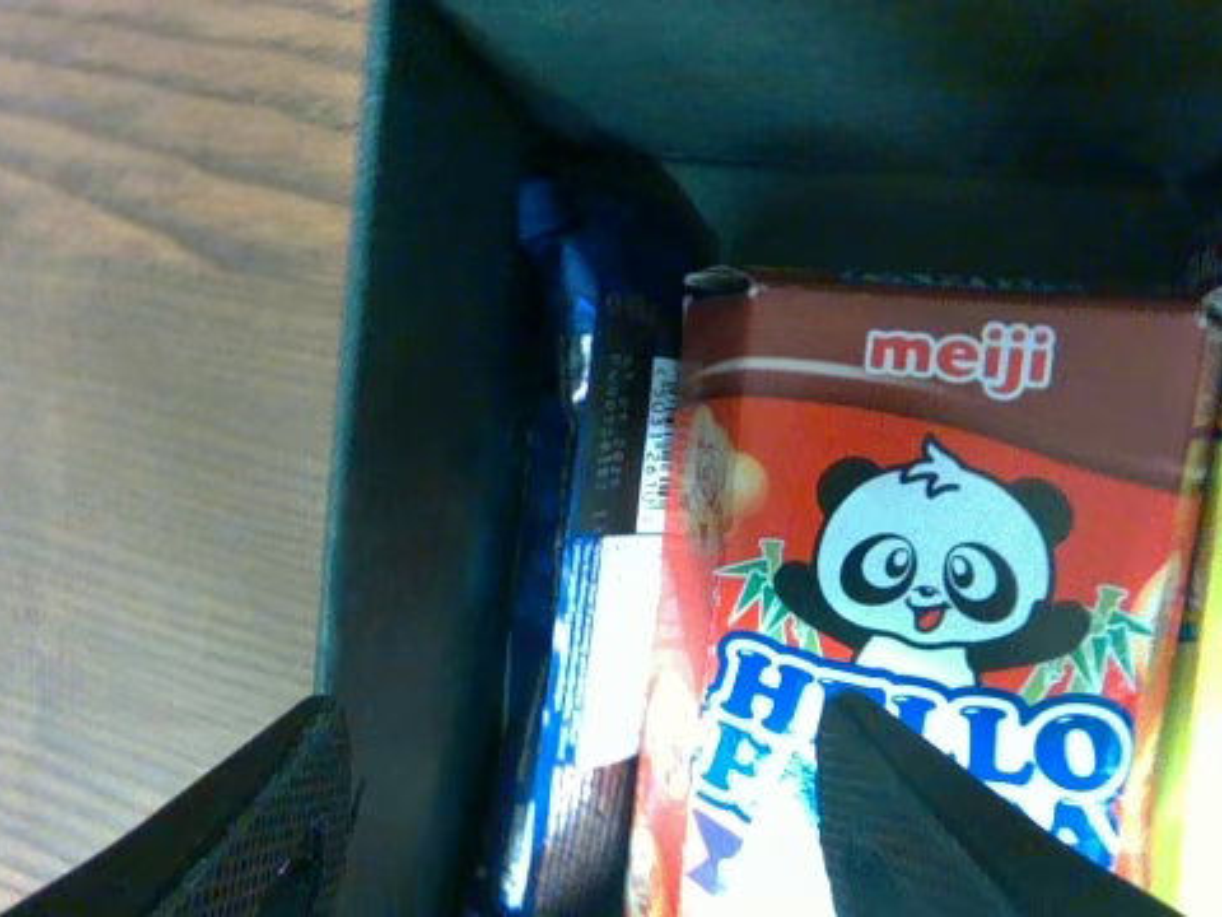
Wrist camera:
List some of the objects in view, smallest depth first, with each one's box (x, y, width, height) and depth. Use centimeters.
red Hello Panda box: [629, 278, 593, 636], 10.9 cm
dark blue snack package: [471, 171, 229, 743], 14.0 cm

